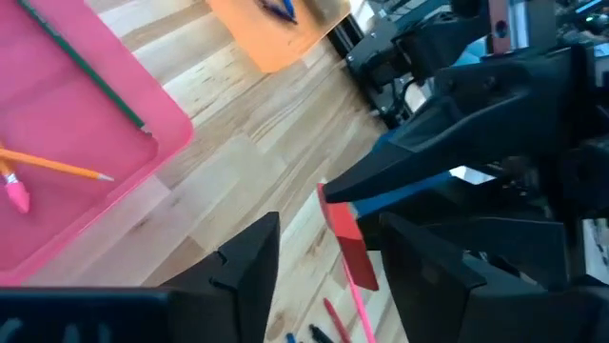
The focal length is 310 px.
### From the camera's view, is it false that the pink eraser located at (15, 189) is to the right of the gripper?
Yes.

### To stack the pink eraser located at (15, 189) on top of the small red eraser block located at (337, 212), which way across the picture must the pink eraser located at (15, 189) be moved, left or right?
Right.

